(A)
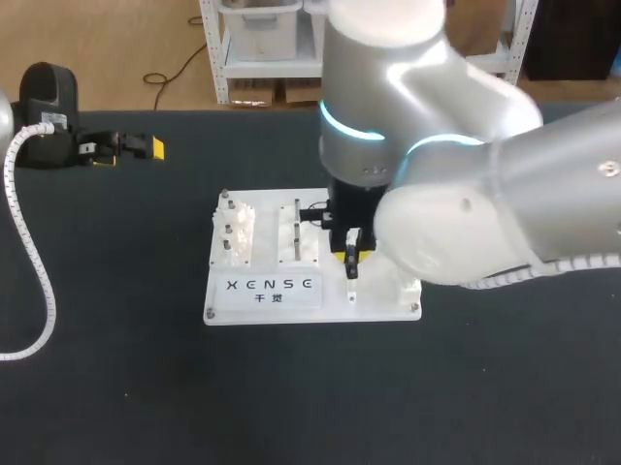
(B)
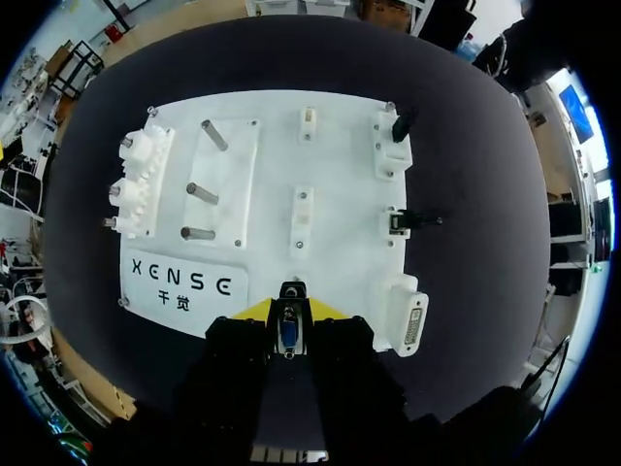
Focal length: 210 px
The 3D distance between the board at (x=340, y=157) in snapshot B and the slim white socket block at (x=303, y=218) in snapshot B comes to 2.6 inches.
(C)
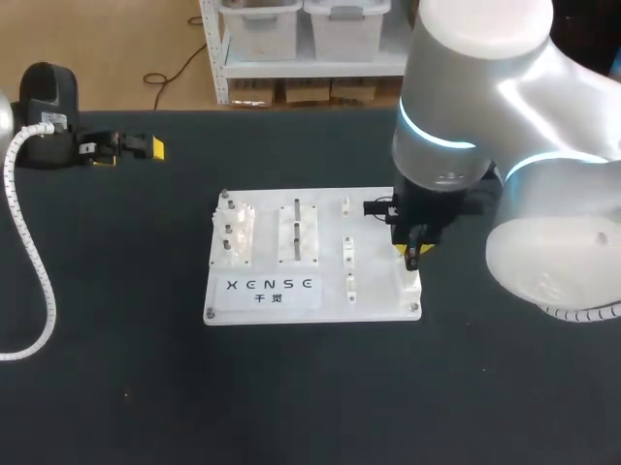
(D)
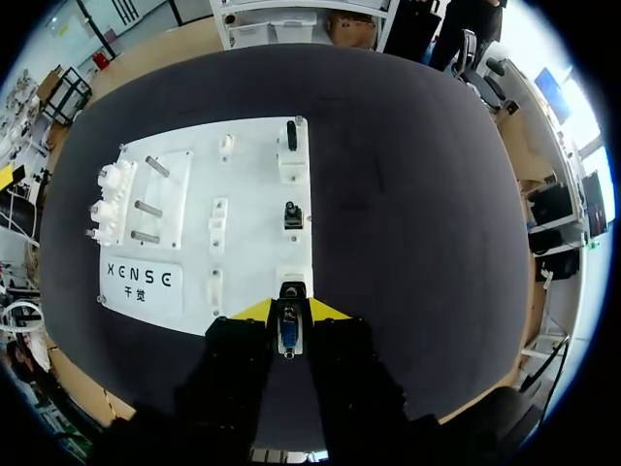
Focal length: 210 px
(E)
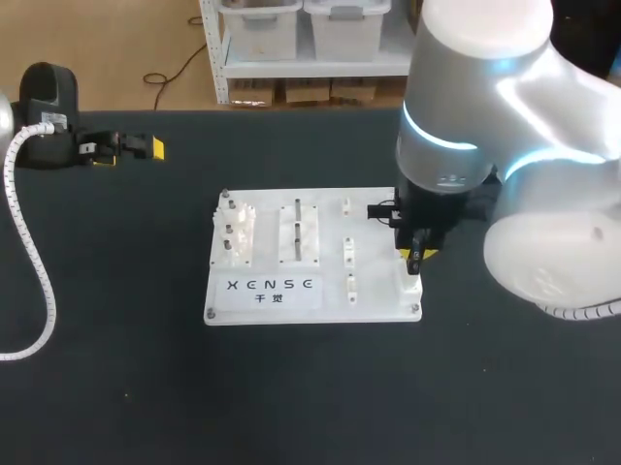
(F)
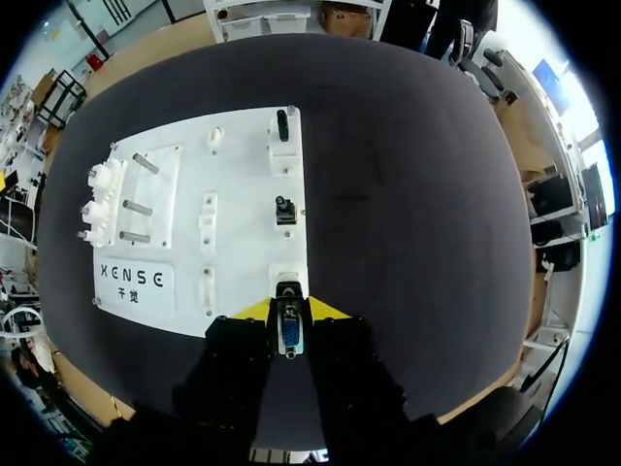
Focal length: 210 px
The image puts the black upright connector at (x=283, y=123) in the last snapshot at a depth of 6.3 inches.
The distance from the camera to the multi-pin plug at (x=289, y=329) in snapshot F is 4.5 inches.
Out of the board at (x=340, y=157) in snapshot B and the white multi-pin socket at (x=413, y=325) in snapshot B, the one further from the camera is the board.
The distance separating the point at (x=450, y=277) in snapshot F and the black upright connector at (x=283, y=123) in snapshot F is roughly 9.8 inches.
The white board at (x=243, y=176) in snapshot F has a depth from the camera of 7.8 inches.
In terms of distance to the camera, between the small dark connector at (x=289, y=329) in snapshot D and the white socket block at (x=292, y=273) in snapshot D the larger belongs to the white socket block.
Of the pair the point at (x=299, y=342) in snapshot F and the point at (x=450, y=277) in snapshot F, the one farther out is the point at (x=450, y=277) in snapshot F.
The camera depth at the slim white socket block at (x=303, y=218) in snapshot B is 6.6 inches.
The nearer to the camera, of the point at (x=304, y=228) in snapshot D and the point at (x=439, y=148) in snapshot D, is the point at (x=304, y=228) in snapshot D.
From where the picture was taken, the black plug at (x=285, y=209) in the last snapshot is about 6.7 inches away.
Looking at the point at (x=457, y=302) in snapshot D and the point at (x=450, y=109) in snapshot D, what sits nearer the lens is the point at (x=457, y=302) in snapshot D.
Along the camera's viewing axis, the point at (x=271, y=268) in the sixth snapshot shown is 7.3 inches out.
